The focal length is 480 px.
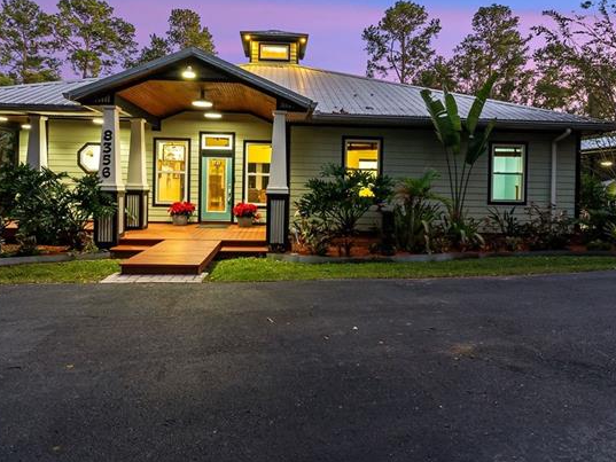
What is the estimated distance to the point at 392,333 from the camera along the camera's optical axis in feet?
15.4

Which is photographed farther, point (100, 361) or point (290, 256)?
point (290, 256)

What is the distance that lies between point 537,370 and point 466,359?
0.53 m

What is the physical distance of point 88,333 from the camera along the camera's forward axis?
4.77 m

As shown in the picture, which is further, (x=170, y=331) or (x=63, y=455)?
(x=170, y=331)

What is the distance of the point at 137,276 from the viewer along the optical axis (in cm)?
755

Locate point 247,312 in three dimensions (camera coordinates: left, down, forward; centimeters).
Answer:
(66, 86, 547)

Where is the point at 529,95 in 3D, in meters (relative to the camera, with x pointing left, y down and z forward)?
(-13.67, -8.43, 27.84)

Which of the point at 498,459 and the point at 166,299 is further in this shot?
the point at 166,299

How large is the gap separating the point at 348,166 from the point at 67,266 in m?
6.32

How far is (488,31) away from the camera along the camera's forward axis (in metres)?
26.0

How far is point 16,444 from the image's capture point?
2.84 meters

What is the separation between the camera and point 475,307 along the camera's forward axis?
18.5 feet

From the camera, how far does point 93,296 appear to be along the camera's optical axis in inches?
246

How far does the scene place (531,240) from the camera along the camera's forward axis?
34.2 feet

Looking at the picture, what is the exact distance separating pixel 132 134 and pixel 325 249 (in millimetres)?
5445

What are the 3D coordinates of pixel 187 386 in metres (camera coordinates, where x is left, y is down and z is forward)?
(0.83, 1.06, 3.54)

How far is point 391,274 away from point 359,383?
430 centimetres

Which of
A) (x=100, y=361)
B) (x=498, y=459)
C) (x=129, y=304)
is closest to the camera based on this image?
(x=498, y=459)

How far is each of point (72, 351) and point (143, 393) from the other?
121 cm

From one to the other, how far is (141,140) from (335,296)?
7.24 meters

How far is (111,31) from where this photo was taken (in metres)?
27.5

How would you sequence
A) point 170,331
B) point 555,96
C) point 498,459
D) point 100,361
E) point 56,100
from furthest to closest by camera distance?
1. point 555,96
2. point 56,100
3. point 170,331
4. point 100,361
5. point 498,459
